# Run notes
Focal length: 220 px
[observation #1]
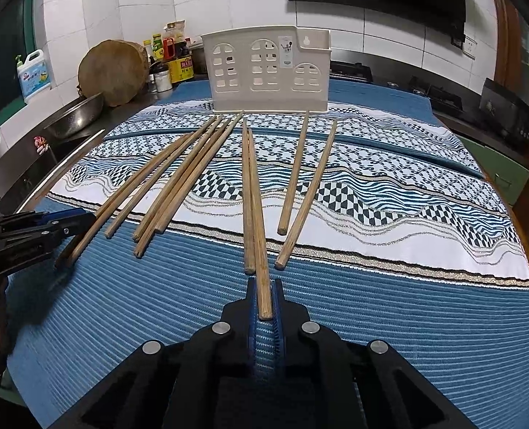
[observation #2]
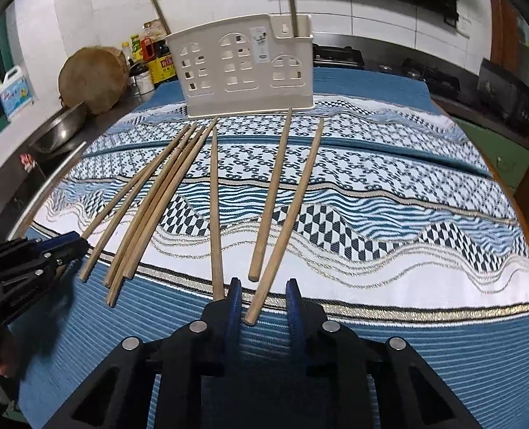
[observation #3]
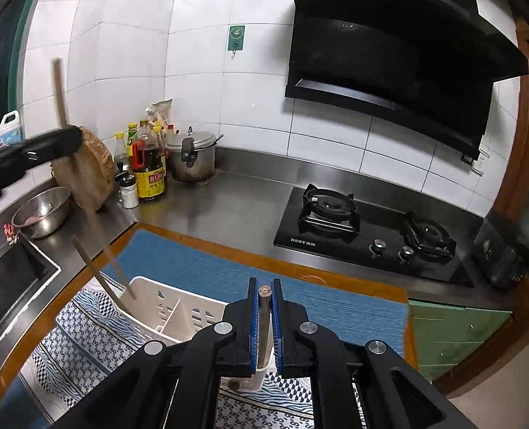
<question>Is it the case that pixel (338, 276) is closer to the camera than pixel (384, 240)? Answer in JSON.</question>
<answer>{"answer": true}</answer>
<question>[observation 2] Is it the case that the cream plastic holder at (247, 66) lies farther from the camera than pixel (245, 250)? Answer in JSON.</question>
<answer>{"answer": true}</answer>
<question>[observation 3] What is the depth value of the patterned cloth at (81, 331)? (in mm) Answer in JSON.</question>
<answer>{"answer_mm": 271}</answer>
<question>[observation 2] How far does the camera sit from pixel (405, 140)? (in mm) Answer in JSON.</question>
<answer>{"answer_mm": 219}</answer>
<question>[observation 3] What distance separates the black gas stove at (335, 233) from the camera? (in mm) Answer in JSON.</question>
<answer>{"answer_mm": 698}</answer>
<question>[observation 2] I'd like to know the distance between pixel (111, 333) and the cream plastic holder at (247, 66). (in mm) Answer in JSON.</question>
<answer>{"answer_mm": 316}</answer>
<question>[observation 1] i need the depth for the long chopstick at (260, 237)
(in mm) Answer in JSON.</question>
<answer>{"answer_mm": 153}</answer>
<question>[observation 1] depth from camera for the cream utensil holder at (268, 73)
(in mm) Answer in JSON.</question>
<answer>{"answer_mm": 285}</answer>
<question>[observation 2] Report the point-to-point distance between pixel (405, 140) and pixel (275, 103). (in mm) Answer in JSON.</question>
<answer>{"answer_mm": 177}</answer>
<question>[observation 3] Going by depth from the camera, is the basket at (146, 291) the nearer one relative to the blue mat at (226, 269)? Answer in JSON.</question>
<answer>{"answer": true}</answer>
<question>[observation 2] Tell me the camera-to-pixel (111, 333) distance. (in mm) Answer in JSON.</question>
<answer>{"answer_mm": 114}</answer>
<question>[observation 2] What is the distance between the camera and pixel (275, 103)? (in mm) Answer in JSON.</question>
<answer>{"answer_mm": 283}</answer>
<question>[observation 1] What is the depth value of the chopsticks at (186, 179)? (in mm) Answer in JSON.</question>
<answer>{"answer_mm": 209}</answer>
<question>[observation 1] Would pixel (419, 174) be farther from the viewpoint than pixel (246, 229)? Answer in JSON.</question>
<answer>{"answer": true}</answer>
